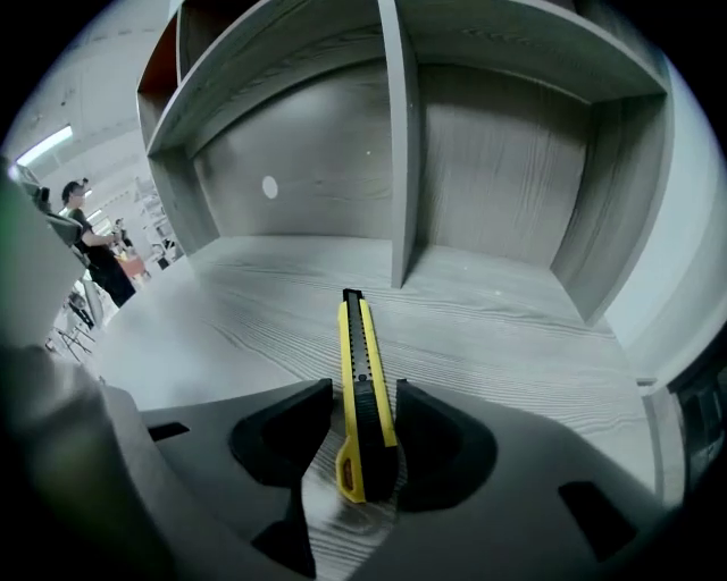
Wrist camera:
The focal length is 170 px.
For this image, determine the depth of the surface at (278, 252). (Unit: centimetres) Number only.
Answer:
29.6
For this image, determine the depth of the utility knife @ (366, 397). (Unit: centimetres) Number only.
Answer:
10.3
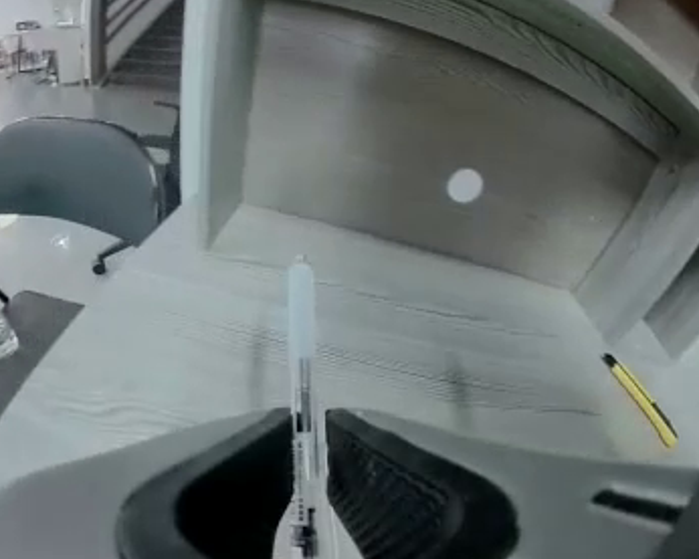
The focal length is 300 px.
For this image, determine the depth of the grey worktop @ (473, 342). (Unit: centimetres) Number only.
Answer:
34.4
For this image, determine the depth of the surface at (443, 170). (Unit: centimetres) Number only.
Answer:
40.1
